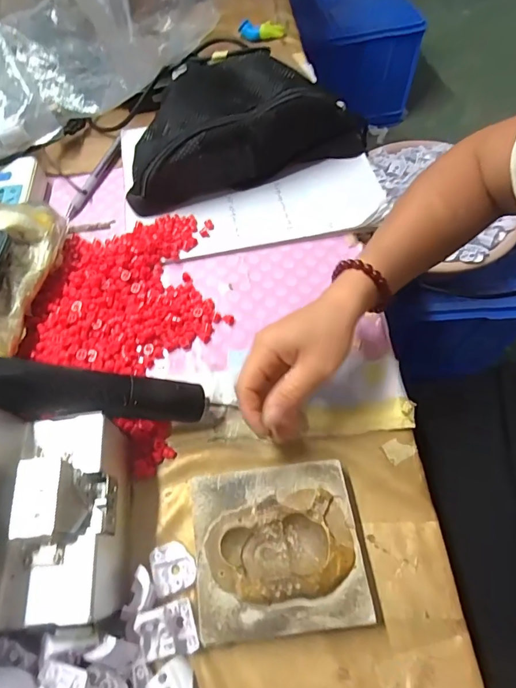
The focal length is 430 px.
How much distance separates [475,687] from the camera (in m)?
0.305

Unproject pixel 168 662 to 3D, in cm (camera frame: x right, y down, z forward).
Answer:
(-6.1, 20.8, 29.6)

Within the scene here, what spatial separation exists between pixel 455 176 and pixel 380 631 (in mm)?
351

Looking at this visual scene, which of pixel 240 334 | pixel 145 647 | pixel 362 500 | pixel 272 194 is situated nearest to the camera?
pixel 145 647

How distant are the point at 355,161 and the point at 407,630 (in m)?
0.460

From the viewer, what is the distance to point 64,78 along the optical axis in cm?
51.8

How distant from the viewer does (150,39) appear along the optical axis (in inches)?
24.82

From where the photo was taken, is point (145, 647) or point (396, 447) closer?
point (145, 647)

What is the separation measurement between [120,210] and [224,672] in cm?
45.1

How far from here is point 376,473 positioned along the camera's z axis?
0.355m

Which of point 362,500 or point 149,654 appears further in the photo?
point 362,500

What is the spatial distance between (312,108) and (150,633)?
49.9 centimetres

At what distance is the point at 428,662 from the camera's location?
0.310m

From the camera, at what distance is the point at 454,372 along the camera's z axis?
1078mm

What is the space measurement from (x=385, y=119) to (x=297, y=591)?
1.695 meters

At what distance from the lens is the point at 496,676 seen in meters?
0.369

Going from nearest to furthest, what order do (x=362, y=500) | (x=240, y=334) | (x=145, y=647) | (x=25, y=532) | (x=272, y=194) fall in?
(x=25, y=532), (x=145, y=647), (x=362, y=500), (x=240, y=334), (x=272, y=194)

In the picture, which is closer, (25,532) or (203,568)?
(25,532)

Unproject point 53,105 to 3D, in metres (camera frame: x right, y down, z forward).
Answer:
(-0.271, -0.317, 0.521)

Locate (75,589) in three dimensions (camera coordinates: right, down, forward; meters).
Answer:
(-0.109, 0.143, 0.256)

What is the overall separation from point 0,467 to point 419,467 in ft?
1.005

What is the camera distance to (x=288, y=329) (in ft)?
1.005

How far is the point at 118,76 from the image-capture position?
492 millimetres
